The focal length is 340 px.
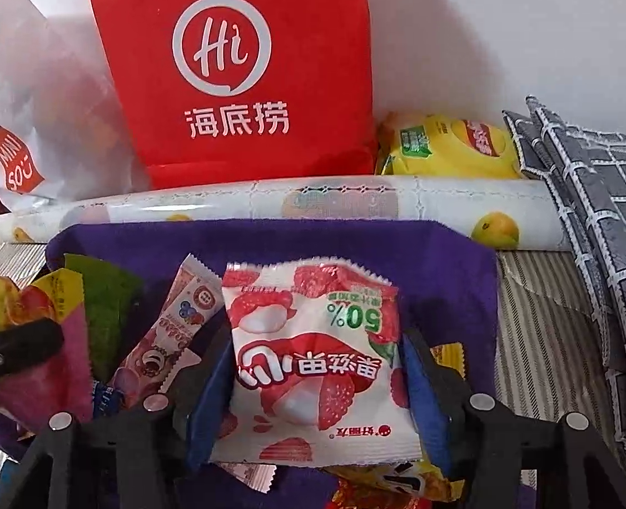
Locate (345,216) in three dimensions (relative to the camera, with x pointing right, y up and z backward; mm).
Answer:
(22, 26, -234)

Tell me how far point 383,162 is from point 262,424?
237 mm

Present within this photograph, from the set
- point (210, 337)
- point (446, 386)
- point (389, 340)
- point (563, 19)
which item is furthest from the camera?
point (563, 19)

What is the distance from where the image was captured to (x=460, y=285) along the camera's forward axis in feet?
0.63

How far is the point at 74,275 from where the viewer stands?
16.0cm

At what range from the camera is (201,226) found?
0.25m

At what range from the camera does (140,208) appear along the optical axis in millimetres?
261

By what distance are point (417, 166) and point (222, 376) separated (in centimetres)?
23.3

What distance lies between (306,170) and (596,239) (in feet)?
0.74

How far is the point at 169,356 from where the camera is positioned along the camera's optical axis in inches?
7.07

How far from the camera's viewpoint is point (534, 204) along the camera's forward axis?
221 millimetres

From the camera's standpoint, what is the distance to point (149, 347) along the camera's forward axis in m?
0.18

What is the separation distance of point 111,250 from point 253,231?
5.45 inches

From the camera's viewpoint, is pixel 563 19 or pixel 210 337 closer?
pixel 210 337

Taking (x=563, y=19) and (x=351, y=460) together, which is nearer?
(x=351, y=460)

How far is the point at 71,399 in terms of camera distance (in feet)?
0.42

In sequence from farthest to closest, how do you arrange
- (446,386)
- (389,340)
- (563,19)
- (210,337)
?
(563,19) > (210,337) > (389,340) > (446,386)

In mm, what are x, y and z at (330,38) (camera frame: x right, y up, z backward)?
(11, 146, -199)

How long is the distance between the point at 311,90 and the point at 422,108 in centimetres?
16.3

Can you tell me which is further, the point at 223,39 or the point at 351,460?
the point at 223,39

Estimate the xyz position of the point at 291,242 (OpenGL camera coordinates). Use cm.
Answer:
(-1.5, 0.9, -24.1)

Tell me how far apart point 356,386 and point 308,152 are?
208 millimetres

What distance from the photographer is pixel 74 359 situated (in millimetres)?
138
